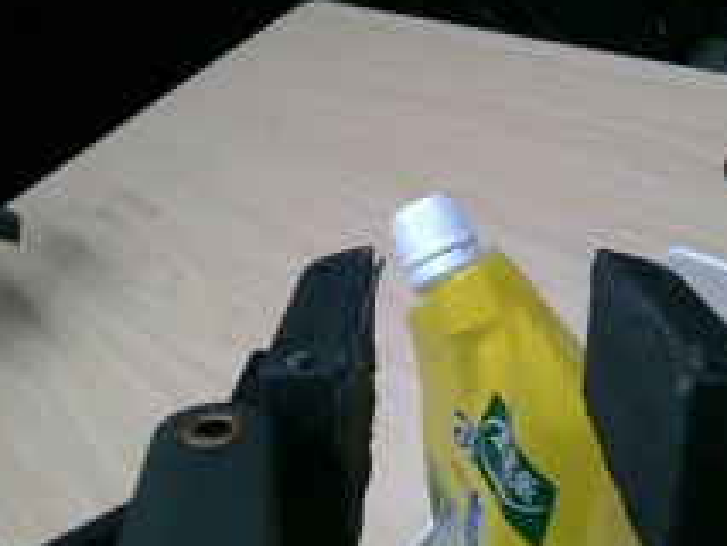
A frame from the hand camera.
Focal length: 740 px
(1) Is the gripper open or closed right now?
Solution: The gripper is open.
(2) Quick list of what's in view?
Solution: Yellow pouch, black gripper jaws, wooden table
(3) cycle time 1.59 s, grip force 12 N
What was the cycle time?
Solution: 1.59 s
(4) depth from camera for the pouch at (503, 472)
(in inches) Roughly is fine.
Solution: About 5in.
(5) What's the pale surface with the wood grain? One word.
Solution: Table
